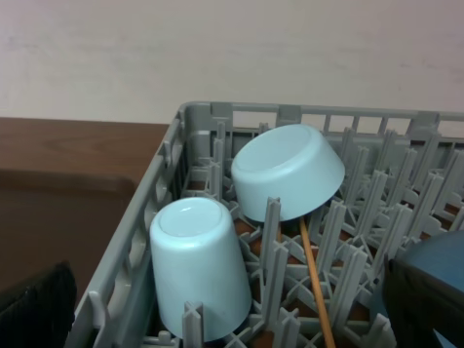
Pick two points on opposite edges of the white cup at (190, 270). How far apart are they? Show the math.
Actual span ≈ 6.3 cm
Edge pixels: (154, 277), (243, 261)
Apparent span = √((243 - 154)² + (277 - 261)²) = 90 px
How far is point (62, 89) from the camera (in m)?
0.603
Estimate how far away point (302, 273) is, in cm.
29.0
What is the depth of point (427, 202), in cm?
32.6
